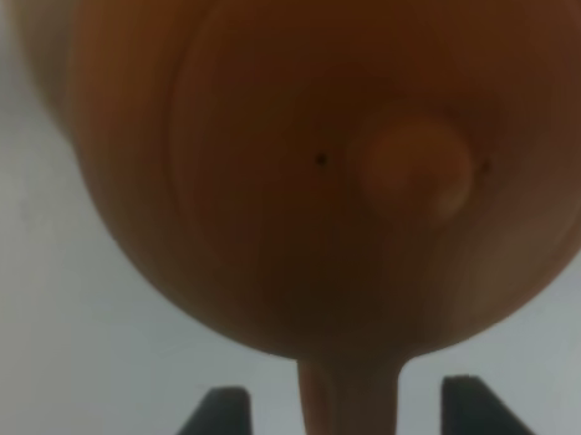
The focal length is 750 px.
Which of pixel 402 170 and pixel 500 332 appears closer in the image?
pixel 402 170

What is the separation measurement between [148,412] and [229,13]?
4.92 inches

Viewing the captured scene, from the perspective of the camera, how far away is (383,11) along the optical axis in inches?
3.33

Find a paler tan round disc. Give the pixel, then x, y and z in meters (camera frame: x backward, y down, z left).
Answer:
(25, 13), at (-0.135, -0.036, 0.047)

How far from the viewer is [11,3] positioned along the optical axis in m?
0.13

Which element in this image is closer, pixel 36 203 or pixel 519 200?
pixel 519 200

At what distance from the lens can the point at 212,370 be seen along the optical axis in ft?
0.59

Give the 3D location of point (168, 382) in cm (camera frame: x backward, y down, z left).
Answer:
(-18.1, 4.0, 2.9)

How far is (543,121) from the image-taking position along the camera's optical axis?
0.09 metres

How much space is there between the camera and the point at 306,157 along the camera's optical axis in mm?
90

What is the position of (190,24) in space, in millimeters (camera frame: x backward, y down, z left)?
(-87, -22, 11)

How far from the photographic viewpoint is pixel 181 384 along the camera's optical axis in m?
0.18

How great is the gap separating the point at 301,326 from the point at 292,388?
9.1cm

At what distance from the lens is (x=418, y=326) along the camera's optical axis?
0.10 metres

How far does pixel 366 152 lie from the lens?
3.55 inches

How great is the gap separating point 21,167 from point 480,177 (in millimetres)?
94

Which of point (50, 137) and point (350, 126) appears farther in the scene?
point (50, 137)
